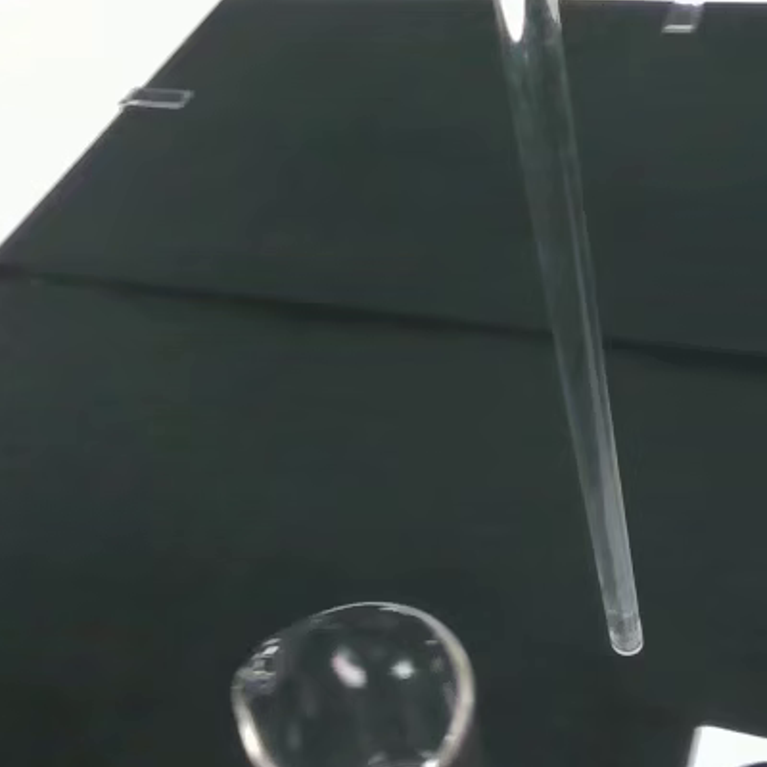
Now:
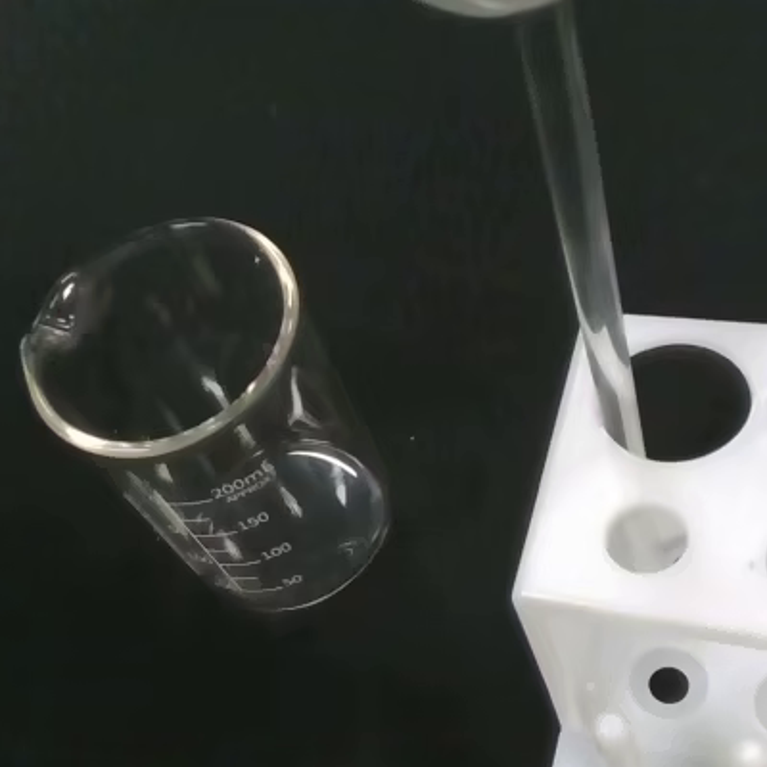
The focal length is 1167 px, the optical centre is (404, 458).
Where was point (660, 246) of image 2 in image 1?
[723, 628]
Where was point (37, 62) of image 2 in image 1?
[184, 394]
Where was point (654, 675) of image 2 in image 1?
out of view
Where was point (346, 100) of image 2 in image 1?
[452, 463]
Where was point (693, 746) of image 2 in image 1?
out of view
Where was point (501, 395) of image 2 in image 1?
[588, 747]
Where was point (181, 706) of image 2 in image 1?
out of view
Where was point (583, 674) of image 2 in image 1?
out of view
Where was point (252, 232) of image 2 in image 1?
[427, 621]
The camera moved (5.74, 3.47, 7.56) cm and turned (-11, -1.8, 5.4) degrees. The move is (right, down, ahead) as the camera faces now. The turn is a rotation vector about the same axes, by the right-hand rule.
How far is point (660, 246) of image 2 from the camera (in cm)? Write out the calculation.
In image 1: (723, 628)
Lens distortion: small
With the camera's turn undone = (723, 628) rotated by (11, 1.8, -5.4) degrees = (765, 371)
Disparity in y = 371 - 246 = 125 px
Pixels from centre = 371 - 458 = -87 px
Depth = (focal length · move down - pixels from centre · move ahead) / disparity = (1167 · 3.47 - (-87) · 7.56) / 125 = (4049.49 - (-657.72)) / 125 = 4707.21 / 125 = 37.7 cm
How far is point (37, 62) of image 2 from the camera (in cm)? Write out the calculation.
In image 1: (184, 394)
Lens distortion: small
With the camera's turn undone = (184, 394) rotated by (11, 1.8, -5.4) degrees = (200, 185)
Disparity in x = 200 - 37 = 163 px
Pixels from centre = 200 - 404 = -204 px
Depth = (focal length · move right - pixels from centre · move ahead) / disparity = (1167 · 5.74 - (-204) · 7.56) / 163 = (6698.58 - (-1542.24)) / 163 = 8240.82 / 163 = 50.6 cm
